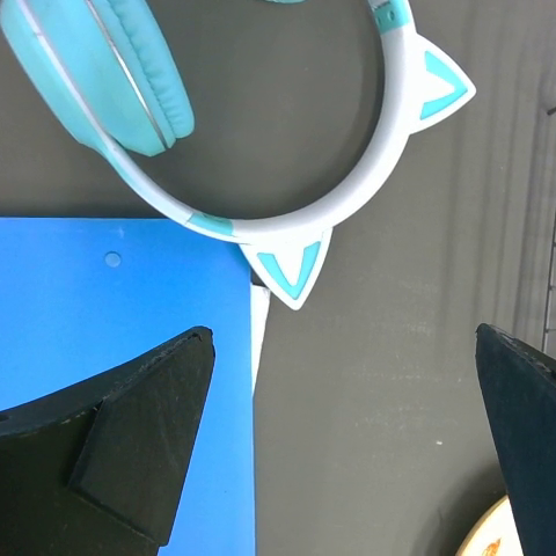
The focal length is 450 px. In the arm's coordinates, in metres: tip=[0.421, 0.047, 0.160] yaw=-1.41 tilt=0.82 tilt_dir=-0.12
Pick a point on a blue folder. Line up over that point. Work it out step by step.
Blue folder: at (77, 294)
Where the gripper would land: (287, 294)
Offset right in the image ~ -0.112 m
Offset up in the image ~ 0.002 m
Image right, in the arm's axes = (cos(yaw), sin(yaw)) = (cos(-1.41), sin(-1.41)) = (0.160, -0.987)
Image up, in the arm's axes = (-sin(yaw), cos(yaw)) = (0.987, 0.160)
Move = offset right * image right + offset up * image up = -0.112 * (0.160, -0.987) + 0.002 * (0.987, 0.160) = (-0.016, 0.111) m
New position = tip + move = (0.421, 0.047) + (-0.016, 0.111) = (0.405, 0.158) m
Distance to move = sqrt((-0.016)**2 + 0.111**2) = 0.112 m
Lined up to begin with (within 0.02 m)? 0.112 >= 0.02, so no
